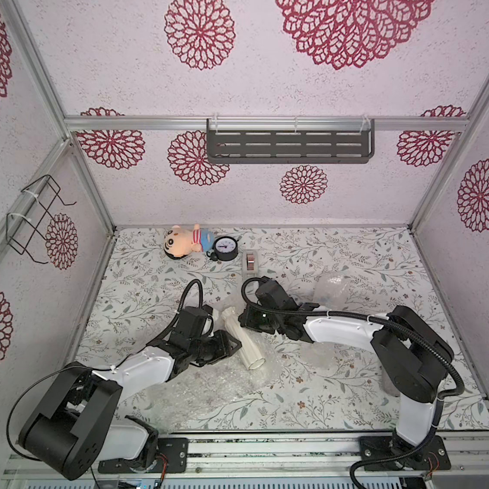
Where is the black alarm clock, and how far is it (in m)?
(225, 248), 1.137 m
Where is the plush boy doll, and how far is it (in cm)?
(178, 243), 108.3 cm
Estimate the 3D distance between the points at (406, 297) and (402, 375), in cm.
60.5
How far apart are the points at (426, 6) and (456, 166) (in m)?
0.486
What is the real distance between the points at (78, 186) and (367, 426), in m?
1.115
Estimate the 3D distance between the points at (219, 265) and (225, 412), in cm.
47.9
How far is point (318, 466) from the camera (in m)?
0.748
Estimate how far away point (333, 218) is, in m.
1.267
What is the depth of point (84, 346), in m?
0.934
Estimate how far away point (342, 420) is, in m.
0.809
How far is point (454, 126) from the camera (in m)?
0.952
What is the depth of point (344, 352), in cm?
92.2
